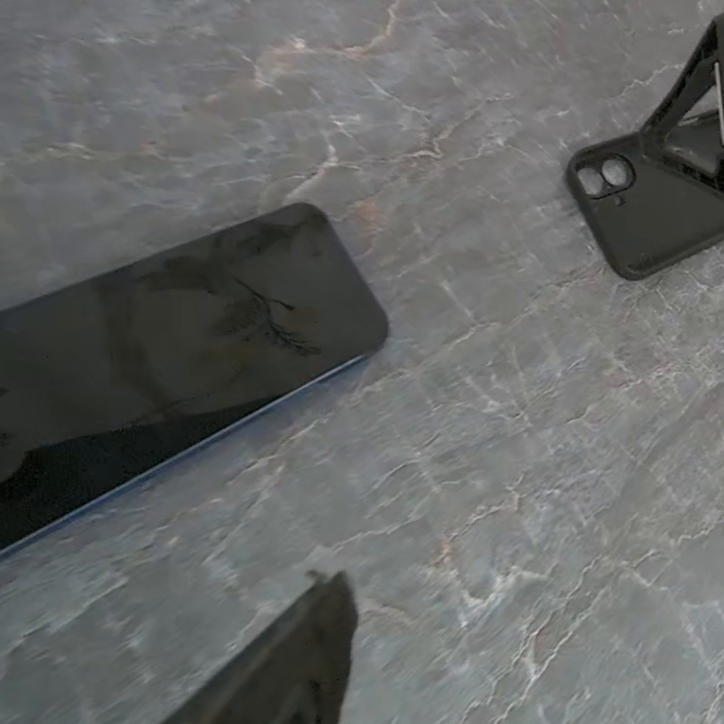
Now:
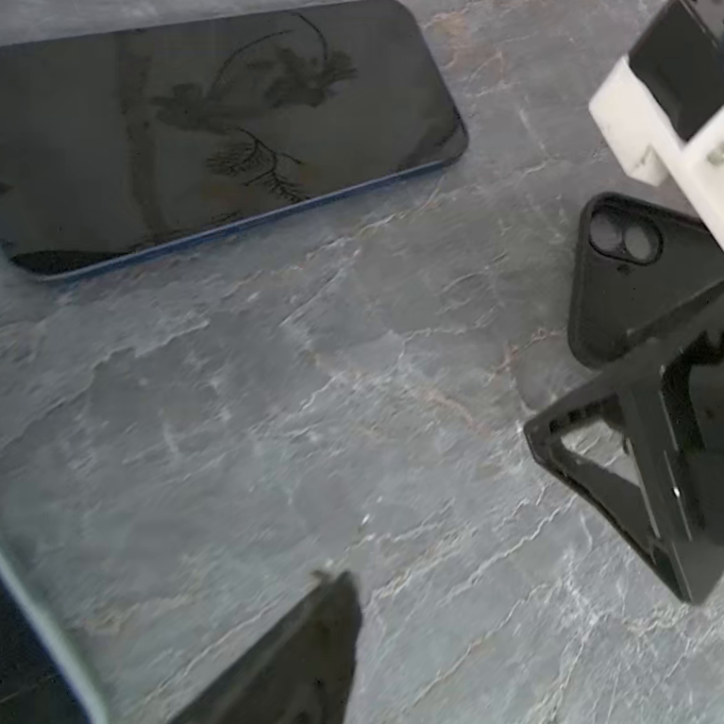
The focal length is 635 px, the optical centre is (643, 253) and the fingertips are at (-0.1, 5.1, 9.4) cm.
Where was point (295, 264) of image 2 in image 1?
[216, 496]
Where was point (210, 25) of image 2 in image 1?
[124, 268]
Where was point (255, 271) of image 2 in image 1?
[174, 513]
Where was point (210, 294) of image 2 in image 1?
[127, 547]
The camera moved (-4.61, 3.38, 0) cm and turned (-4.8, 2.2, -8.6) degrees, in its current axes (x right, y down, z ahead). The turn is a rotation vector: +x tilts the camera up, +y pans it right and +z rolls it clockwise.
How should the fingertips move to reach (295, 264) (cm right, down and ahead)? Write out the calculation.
Same point in image 1: (216, 496)
Lens distortion: small
Without the rotation = (216, 496) rotated by (4.8, -2.2, 8.6) degrees = (163, 375)
Shift in x = 163 - 295 = -132 px
Pixels from centre = 163 - 643 = -480 px
Depth = (focal length · move right - pixels from centre · move ahead) / shift = (635 · (-4.61) - (-480) · 0) / (-132) = (-2927.35 - 0) / (-132) = -2927.35 / (-132) = 22.2 cm
Right of the camera = (x - centre x) · depth / focal length = (295 - 643) · 22.2 / 635 = -12.2 cm
Down from the camera = (y - centre y) · depth / focal length = (264 - 253) · 22.2 / 635 = 0.4 cm
From the fingertips = (right, down, depth) - fingertips = (-12.2, 0.4, 22.2) - (-0.1, 5.1, 9.4) = (-12.1, -4.7, 12.8) cm
Would the fingertips close on that exact spot? no
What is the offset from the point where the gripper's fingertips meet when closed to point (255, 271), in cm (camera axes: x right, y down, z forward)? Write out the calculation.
Same point in image 1: (174, 513)
Lens distortion: small
Without the rotation = (174, 513) rotated by (4.8, -2.2, 8.6) degrees = (118, 386)
Shift in x = 118 - 255 = -137 px
Pixels from centre = 118 - 643 = -525 px
Depth = (focal length · move right - pixels from centre · move ahead) / shift = (635 · (-4.61) - (-525) · 0) / (-137) = (-2927.35 - 0) / (-137) = -2927.35 / (-137) = 21.4 cm
Right of the camera = (x - centre x) · depth / focal length = (255 - 643) · 21.4 / 635 = -13.1 cm
Down from the camera = (y - centre y) · depth / focal length = (271 - 253) · 21.4 / 635 = 0.6 cm
From the fingertips = (right, down, depth) - fingertips = (-13.1, 0.6, 21.4) - (-0.1, 5.1, 9.4) = (-13.0, -4.5, 12.0) cm
Would the fingertips close on that exact spot? no
